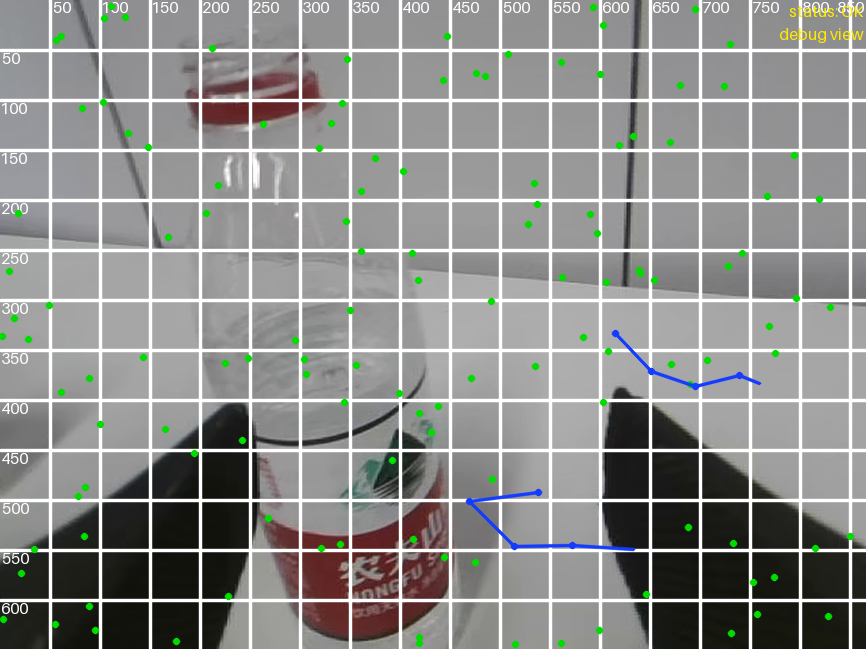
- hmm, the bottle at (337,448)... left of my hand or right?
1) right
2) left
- 2) left
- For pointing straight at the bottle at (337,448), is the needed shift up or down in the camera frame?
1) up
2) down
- 2) down
